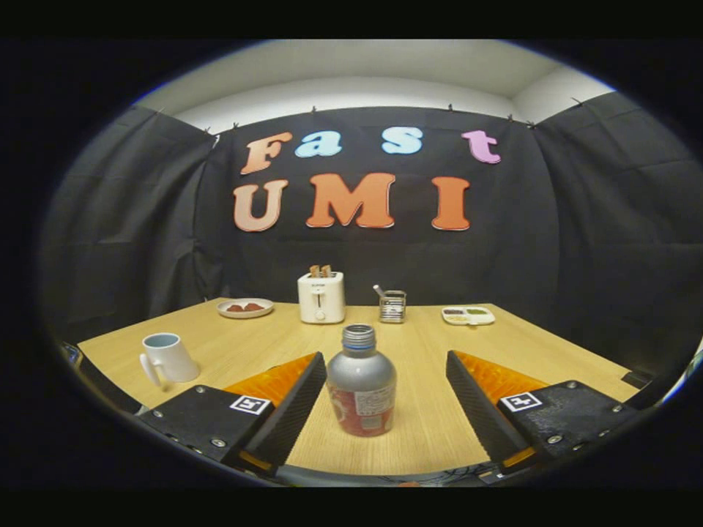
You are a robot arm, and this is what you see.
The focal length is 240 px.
[INFO] the white toaster - width (centimeters): 13
[INFO] the small plate at pixel (461, 315) depth from viewpoint (centimeters): 69
[INFO] point-to-point distance the white toaster at pixel (321, 295)–the silver bottle at pixel (360, 368) (centimeters): 46
[INFO] the white toaster depth estimate (centimeters): 63
